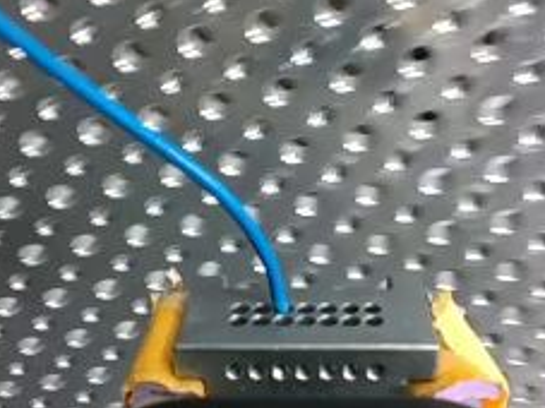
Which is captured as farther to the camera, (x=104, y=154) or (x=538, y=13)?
(x=104, y=154)

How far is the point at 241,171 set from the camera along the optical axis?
23.1 cm

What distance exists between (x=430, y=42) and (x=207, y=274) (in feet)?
0.364

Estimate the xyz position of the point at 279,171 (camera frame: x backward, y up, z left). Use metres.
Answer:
(-0.230, 0.010, -0.002)

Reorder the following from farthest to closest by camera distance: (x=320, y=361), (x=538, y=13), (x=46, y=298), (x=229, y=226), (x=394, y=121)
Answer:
(x=46, y=298) > (x=229, y=226) > (x=394, y=121) > (x=538, y=13) > (x=320, y=361)

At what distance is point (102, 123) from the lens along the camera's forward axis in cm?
22.8

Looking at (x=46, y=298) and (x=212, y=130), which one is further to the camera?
(x=46, y=298)

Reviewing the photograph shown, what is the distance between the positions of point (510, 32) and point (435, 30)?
0.80 inches

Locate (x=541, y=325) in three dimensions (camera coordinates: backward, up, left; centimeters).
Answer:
(-25.4, -4.3, -9.5)

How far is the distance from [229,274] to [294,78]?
78 millimetres

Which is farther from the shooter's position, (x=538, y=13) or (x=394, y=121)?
(x=394, y=121)

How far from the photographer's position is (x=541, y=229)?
232 millimetres

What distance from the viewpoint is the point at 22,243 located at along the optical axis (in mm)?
254

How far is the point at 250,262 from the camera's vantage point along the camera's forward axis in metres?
0.251

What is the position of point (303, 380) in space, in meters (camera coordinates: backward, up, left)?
(-0.112, -0.028, -0.005)

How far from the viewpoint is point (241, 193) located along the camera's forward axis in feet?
0.770

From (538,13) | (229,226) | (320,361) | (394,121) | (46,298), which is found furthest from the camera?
(46,298)

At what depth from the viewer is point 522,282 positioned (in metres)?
0.244

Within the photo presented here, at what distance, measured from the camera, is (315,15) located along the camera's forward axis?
7.90 inches

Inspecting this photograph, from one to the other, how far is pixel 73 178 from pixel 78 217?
0.050 feet

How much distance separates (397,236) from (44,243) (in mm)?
122

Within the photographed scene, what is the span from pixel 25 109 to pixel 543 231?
16.8cm

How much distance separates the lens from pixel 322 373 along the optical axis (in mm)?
112
